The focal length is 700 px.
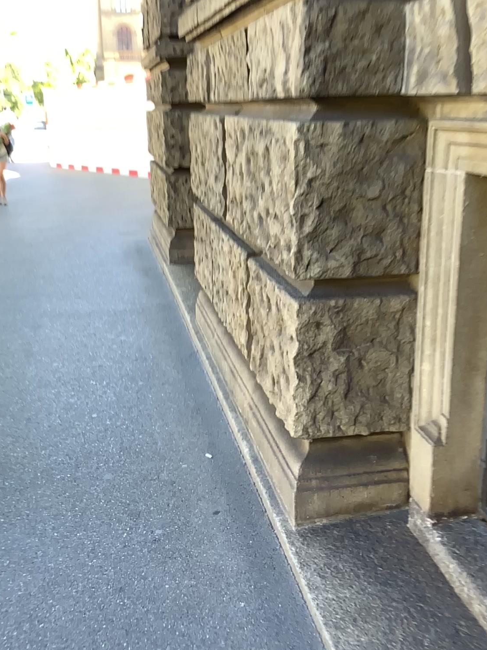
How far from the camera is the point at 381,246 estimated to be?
6.68 feet

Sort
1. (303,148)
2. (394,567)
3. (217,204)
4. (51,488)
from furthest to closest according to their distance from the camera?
(217,204) → (51,488) → (394,567) → (303,148)

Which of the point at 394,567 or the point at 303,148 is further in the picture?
the point at 394,567

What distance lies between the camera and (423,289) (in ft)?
6.52

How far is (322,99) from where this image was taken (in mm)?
1935

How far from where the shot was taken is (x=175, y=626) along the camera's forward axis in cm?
192

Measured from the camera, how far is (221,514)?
242 cm

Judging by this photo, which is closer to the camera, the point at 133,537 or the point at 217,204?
the point at 133,537

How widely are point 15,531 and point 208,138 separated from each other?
6.26ft

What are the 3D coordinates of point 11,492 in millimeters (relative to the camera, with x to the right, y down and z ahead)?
(-860, 619, 2612)

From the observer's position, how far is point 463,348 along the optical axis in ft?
6.37

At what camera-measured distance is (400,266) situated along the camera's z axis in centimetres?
207

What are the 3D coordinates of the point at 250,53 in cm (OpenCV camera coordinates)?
(3, -92, 234)

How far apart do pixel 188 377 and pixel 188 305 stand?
1.13m

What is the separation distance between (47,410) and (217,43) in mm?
1828

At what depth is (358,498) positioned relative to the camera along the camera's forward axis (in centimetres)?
227

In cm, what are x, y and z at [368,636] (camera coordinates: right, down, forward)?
(31, 78, 181)

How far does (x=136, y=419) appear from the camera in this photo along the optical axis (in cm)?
317

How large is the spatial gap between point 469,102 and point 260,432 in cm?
141

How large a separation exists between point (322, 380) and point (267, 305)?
378mm

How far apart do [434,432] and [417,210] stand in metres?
0.64

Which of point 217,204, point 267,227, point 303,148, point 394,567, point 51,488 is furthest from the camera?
point 217,204

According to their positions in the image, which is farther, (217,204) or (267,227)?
(217,204)
